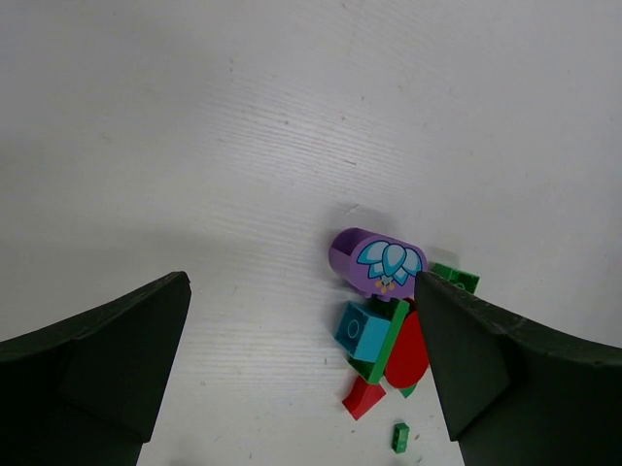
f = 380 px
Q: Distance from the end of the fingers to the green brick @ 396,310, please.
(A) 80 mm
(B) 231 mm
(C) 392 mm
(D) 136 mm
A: D
